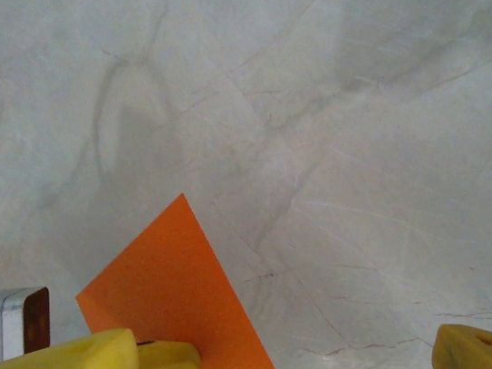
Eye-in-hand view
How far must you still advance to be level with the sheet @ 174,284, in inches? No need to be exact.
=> about 5 in
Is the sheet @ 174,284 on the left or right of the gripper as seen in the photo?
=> left
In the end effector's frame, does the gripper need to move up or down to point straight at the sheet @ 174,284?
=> down
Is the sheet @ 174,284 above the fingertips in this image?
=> yes
